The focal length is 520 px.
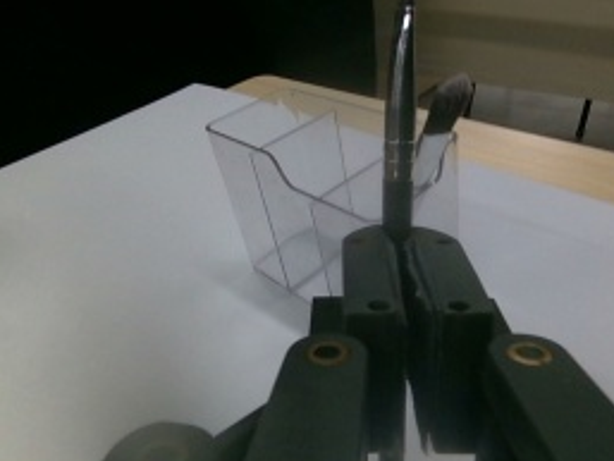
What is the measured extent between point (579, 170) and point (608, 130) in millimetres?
1527

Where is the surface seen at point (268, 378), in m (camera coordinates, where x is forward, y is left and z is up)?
(0.268, 0.019, -0.076)

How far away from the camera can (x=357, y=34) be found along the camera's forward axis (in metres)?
1.41

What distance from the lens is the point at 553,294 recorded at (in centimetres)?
27.2

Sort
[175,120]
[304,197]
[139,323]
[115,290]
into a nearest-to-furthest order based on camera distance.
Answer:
[304,197] → [139,323] → [115,290] → [175,120]

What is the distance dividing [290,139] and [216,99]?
370mm

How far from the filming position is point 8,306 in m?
0.36

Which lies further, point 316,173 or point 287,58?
point 287,58

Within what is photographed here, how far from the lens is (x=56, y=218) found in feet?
1.49

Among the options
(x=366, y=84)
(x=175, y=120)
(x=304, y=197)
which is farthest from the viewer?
(x=366, y=84)

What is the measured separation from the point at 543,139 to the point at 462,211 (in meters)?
0.16

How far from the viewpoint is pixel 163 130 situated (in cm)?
57.0

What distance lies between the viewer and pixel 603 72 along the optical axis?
1322 millimetres

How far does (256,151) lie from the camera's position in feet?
0.83

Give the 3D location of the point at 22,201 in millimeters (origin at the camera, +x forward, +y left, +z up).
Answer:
(490, 255, 26)

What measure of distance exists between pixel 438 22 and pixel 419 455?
162.1 cm

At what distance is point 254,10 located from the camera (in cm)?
127.8

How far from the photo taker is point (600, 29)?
1270 millimetres

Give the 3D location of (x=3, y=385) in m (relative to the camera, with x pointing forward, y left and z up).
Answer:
(0.304, 0.170, -0.087)

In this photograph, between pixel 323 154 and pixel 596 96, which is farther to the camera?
pixel 596 96

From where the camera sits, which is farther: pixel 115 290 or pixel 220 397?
pixel 115 290

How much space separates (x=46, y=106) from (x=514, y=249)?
109.5cm

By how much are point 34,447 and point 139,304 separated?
10.0 centimetres
